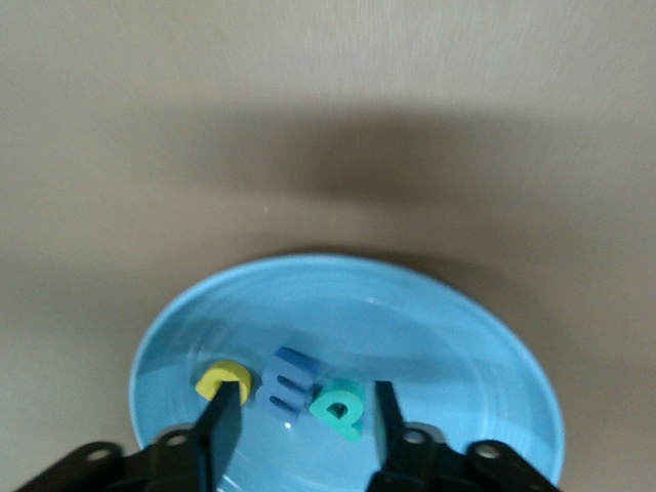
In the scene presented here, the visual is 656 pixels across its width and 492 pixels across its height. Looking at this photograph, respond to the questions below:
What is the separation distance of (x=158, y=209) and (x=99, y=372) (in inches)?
4.30

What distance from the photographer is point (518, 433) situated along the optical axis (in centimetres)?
17.8

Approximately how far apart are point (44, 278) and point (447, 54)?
0.212 m

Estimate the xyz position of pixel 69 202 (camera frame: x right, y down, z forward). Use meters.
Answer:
(-0.120, -0.022, 0.181)

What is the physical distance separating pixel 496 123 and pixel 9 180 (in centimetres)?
21.2

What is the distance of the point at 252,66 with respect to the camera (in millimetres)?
148

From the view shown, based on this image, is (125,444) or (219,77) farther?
(125,444)

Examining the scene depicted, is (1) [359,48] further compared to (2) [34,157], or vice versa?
(2) [34,157]

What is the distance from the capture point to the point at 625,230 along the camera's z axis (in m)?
0.151

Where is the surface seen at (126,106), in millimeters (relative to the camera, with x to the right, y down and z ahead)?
(-83, -59, 160)

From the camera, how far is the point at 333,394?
18.6 centimetres

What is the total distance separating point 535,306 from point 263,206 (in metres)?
0.123

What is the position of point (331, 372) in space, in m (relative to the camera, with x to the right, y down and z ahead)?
(0.000, 0.059, 0.191)

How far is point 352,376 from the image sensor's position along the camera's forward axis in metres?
0.190

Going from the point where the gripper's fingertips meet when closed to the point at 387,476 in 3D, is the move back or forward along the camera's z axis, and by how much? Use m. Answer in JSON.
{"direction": "back", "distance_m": 0.074}

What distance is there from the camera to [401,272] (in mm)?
152

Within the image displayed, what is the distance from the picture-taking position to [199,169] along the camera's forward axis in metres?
0.166

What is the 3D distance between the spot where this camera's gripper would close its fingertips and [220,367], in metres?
0.052

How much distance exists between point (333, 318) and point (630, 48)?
14.6 centimetres

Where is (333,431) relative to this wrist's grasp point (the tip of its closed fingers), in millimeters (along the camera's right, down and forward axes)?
(12, 31, 41)

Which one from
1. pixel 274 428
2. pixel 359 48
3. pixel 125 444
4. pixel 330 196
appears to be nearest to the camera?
pixel 359 48

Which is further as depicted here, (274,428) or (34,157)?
(274,428)

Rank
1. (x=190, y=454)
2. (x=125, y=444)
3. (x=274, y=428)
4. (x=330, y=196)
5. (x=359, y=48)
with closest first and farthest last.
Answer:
(x=190, y=454), (x=359, y=48), (x=330, y=196), (x=274, y=428), (x=125, y=444)

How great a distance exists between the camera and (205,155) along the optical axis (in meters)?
0.163

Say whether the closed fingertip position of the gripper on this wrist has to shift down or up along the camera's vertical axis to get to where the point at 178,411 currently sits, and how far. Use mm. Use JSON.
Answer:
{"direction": "down", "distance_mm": 21}

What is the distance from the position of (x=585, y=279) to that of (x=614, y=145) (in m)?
0.053

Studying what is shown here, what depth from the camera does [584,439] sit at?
190 mm
